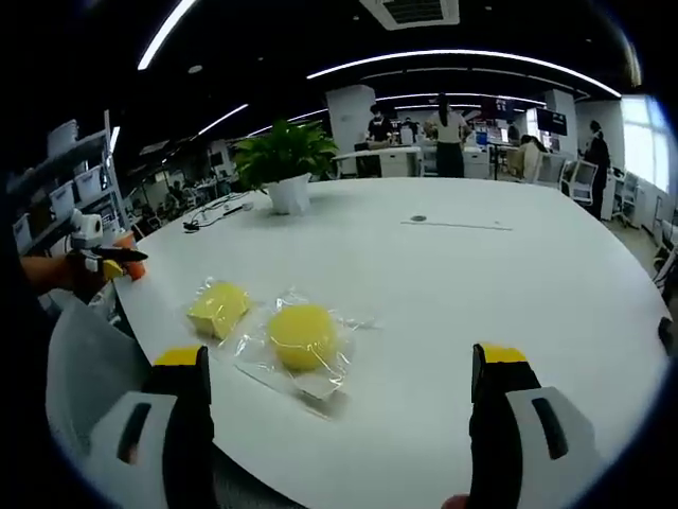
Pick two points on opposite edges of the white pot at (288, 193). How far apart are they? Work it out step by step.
Real span ≈ 12.8 cm
Edges: (272, 202), (307, 192)
Span in pixels = √((307 − 272)² + (202 − 192)²) = 36 px
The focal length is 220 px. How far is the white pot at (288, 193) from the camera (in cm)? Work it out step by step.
Depth = focal length × real span ÷ span in pixels = 220 × 12.8 ÷ 36 = 78.2 cm
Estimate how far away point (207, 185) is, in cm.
446.7
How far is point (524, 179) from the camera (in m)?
1.611
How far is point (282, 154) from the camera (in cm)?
63.3
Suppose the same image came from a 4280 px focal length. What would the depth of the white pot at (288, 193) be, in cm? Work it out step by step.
Depth = focal length × real span ÷ span in pixels = 4280 × 12.8 ÷ 36 = 1521.8 cm
